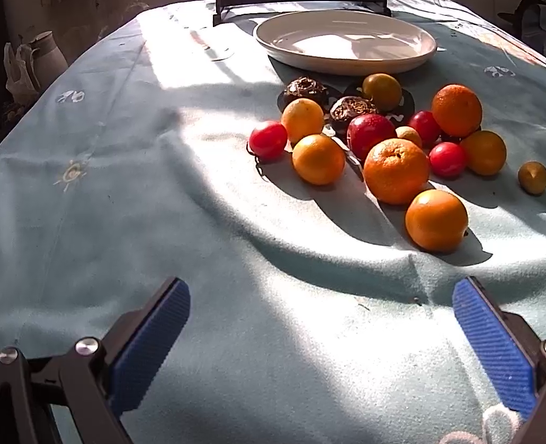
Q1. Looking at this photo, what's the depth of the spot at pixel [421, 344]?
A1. About 0.141 meters from the camera.

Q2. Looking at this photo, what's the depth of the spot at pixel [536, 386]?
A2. About 0.051 meters from the camera.

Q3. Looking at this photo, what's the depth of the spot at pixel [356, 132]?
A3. About 0.234 meters from the camera.

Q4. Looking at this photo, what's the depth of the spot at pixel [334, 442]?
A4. About 0.112 meters from the camera.

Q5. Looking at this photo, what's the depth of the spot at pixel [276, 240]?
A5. About 0.195 meters from the camera.

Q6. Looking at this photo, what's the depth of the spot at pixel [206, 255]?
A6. About 0.203 meters from the camera.

